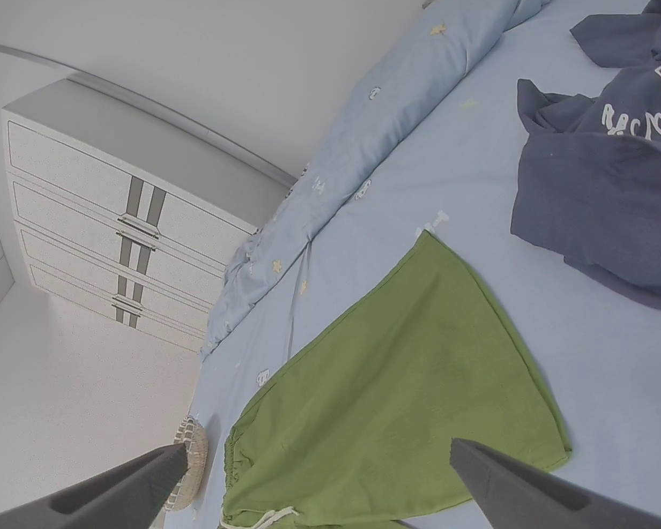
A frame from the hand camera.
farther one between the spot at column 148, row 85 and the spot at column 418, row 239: spot at column 148, row 85
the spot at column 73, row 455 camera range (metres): 1.53
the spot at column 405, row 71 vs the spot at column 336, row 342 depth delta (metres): 0.12
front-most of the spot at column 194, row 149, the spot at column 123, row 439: spot at column 194, row 149
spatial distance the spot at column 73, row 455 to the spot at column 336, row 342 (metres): 3.10
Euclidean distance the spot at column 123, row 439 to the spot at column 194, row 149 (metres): 2.60
